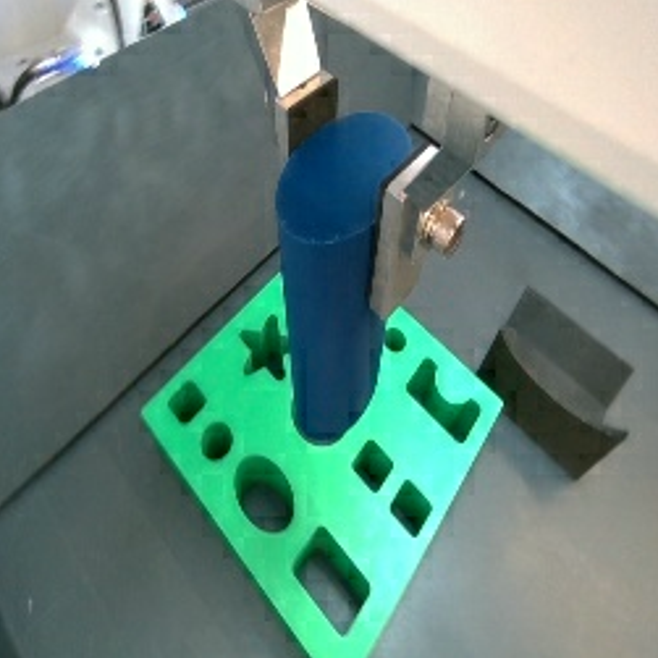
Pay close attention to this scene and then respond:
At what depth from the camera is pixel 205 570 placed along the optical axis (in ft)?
1.113

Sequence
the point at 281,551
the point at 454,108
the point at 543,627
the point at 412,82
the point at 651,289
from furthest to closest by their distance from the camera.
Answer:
the point at 412,82 > the point at 651,289 > the point at 543,627 > the point at 281,551 > the point at 454,108

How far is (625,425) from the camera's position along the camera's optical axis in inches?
16.89

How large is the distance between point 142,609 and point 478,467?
310 mm

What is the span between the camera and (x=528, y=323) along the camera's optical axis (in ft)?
1.493

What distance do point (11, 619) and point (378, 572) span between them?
11.33 inches

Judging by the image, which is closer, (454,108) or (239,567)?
(454,108)

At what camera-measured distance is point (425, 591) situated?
345mm

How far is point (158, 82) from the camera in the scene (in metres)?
0.311

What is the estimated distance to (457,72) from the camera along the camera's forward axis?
7.0 cm

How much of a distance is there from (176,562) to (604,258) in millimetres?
554

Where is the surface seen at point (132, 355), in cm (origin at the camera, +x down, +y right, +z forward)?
(1.9, -19.2, 39.5)

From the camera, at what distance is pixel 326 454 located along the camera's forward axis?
0.341 meters

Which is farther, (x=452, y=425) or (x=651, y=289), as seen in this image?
(x=651, y=289)

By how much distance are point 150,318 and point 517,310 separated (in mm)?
390

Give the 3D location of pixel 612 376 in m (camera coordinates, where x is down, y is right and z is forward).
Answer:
(0.036, 0.289, 0.422)

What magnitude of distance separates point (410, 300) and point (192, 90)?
28.3 cm

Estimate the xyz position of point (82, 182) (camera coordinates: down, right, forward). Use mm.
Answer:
(-81, -182, 297)

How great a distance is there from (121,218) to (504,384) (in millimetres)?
368

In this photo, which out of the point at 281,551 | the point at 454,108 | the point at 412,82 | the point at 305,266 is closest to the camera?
the point at 454,108

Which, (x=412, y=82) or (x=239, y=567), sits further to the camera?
(x=412, y=82)

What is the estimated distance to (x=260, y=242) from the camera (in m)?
0.479

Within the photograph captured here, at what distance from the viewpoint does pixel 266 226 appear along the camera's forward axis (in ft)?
1.561
